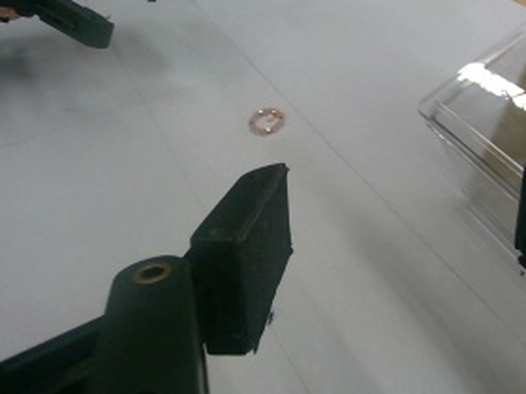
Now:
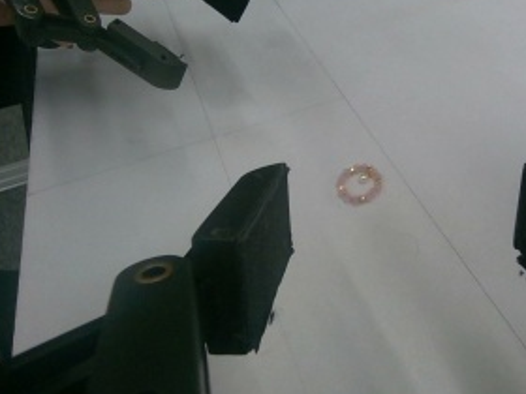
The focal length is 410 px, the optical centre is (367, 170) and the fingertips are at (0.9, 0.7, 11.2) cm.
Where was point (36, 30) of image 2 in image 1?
out of view
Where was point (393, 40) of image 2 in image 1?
[294, 23]
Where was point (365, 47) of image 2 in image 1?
[270, 29]
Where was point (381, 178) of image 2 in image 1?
[284, 116]
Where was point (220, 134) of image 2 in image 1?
[150, 98]
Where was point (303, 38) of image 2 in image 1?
[217, 25]
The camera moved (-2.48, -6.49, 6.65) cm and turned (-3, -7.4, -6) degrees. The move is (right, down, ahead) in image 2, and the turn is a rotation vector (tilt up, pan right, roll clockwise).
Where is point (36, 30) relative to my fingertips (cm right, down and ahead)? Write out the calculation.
Same point in image 1: out of view, so can't triangulate
Depth by eye: about 18.5 cm
Right of the camera: about -15.1 cm
Down from the camera: about -6.4 cm
From the fingertips = (right, down, depth) - fingertips = (-15.1, -6.4, 18.5) - (0.9, 0.7, 11.2) = (-16.0, -7.1, 7.3) cm
Would closing now pinch that exact spot? no
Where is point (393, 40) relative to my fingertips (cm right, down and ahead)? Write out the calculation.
Same point in image 1: (294, 23)
Lens distortion: small
With the camera's turn undone = (294, 23) rotated by (3, 7.4, 6) degrees = (364, -4)
Shift in y = -4 - 40 = -44 px
Pixels from centre = -4 - 170 = -174 px
Depth = (focal length * move down - pixels from centre * move ahead) / shift = (410 * (-6.49) - (-174) * 6.65) / (-44) = (-2660.9 - (-1157.1)) / (-44) = -1503.8 / (-44) = 34.2 cm
Right of the camera = (x - centre x) * depth / focal length = (393 - 367) * 34.2 / 410 = 2.2 cm
Down from the camera = (y - centre y) * depth / focal length = (40 - 170) * 34.2 / 410 = -10.8 cm
From the fingertips = (right, down, depth) - fingertips = (2.2, -10.8, 34.2) - (0.9, 0.7, 11.2) = (1.3, -11.5, 23.0) cm
Would closing now pinch that exact spot? no
